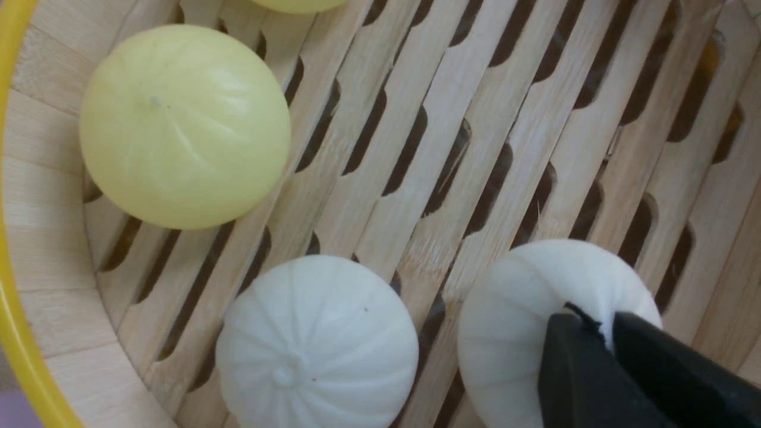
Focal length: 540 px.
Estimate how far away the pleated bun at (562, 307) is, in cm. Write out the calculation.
Real size ≈ 5.0 cm
Edges: (465, 389), (621, 259)
Apparent size = √((621 - 465)² + (389 - 259)²) = 203 px
Distance = focal length × real size / apparent size = 540 × 5.0 / 203 = 13.3 cm
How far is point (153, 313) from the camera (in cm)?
16.0
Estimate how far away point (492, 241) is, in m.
0.161
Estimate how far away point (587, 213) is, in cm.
16.1
